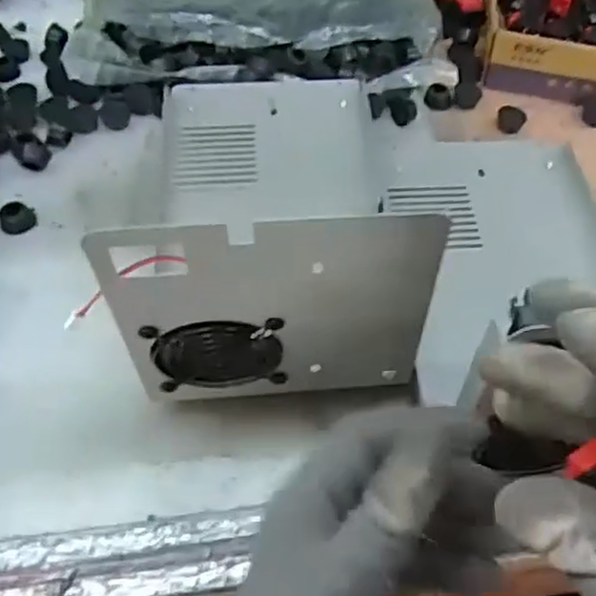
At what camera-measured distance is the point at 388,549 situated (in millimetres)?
248

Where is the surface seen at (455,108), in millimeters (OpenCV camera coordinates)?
(133, -161, 582)

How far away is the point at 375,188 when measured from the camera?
51.1cm

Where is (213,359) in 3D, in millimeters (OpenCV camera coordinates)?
(-45, 33, 386)

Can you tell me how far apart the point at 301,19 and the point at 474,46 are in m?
0.158

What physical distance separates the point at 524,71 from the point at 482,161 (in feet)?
0.360

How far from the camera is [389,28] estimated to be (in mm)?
558

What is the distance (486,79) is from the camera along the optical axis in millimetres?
588

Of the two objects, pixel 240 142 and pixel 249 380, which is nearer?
pixel 249 380

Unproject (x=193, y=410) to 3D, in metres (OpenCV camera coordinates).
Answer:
(-0.062, 0.066, 0.432)

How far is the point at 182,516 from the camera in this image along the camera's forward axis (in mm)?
401

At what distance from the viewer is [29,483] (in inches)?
16.36

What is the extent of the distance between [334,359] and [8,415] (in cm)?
19.6

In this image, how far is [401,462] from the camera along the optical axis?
0.833ft

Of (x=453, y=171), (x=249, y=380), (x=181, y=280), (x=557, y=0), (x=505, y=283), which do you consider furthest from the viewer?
(x=557, y=0)

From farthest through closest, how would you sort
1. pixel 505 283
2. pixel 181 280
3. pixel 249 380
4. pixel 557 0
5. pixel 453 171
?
pixel 557 0 > pixel 453 171 > pixel 505 283 > pixel 249 380 > pixel 181 280

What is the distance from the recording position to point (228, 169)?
51.4cm

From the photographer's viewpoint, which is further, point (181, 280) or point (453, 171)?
point (453, 171)

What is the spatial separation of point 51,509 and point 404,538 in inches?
9.37

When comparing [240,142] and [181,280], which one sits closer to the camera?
[181,280]

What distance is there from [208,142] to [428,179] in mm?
167

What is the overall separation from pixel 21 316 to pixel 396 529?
1.050 feet

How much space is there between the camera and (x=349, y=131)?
1.771ft
